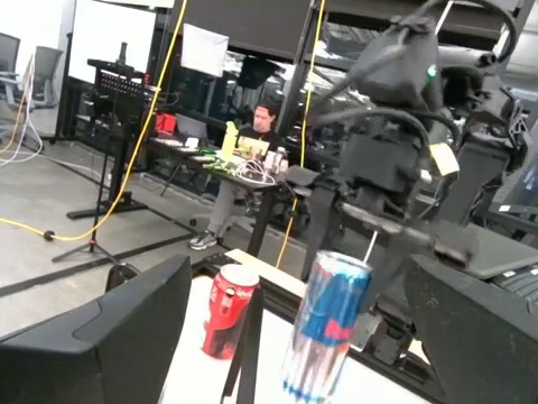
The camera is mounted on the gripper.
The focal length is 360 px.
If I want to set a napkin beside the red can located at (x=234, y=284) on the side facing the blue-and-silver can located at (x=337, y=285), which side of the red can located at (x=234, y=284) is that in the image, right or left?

right

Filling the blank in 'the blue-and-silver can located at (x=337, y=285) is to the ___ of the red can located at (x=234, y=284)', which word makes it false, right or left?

left

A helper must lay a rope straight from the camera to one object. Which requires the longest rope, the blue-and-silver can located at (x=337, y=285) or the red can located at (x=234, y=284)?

the red can

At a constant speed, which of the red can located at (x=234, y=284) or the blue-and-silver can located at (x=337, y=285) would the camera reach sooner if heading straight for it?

the blue-and-silver can

